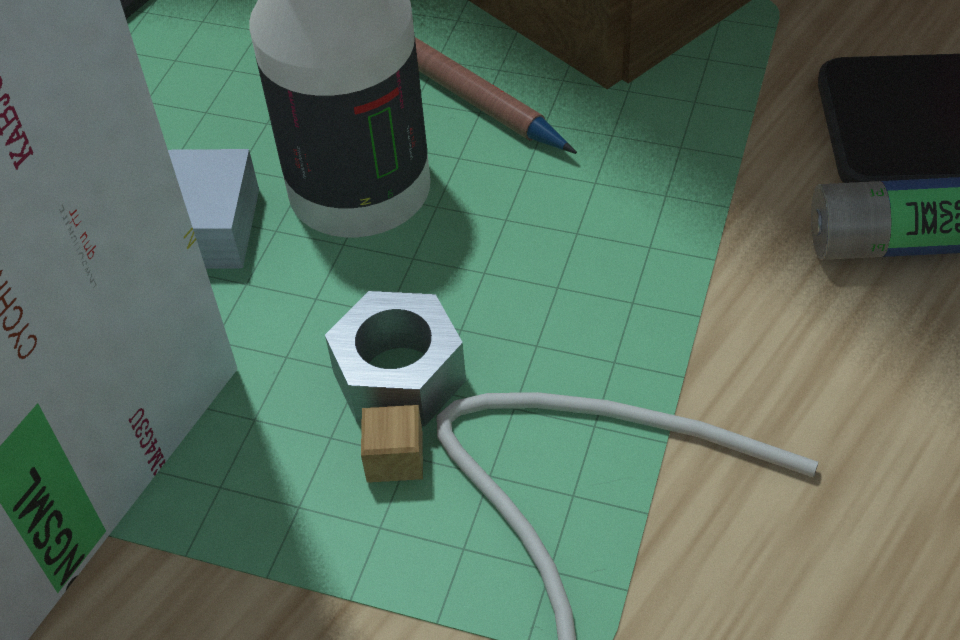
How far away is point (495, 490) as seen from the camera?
392mm

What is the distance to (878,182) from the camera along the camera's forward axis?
0.44m

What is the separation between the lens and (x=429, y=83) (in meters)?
0.52

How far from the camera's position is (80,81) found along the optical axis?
314 mm

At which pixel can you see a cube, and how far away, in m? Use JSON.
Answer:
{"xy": [392, 443], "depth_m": 0.390}

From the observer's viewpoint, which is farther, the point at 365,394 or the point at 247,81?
the point at 247,81

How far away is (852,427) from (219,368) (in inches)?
7.99

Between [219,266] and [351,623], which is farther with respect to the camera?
[219,266]

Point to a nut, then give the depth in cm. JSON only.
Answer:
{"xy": [390, 331], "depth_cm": 42.8}

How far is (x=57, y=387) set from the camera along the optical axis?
0.35 meters

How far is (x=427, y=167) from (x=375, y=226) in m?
0.03

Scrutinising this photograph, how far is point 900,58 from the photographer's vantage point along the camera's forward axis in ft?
1.66

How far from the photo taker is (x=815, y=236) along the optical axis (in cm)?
45.2

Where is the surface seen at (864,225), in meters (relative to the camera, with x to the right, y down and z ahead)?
(0.128, -0.032, 0.432)

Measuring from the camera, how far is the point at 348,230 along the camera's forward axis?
1.529ft

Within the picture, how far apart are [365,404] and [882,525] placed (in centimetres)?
16.1

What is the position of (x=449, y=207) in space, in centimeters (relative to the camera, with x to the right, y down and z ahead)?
(-1.1, -4.1, 47.6)

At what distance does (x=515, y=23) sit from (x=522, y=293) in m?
0.14

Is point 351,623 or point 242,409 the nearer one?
point 351,623
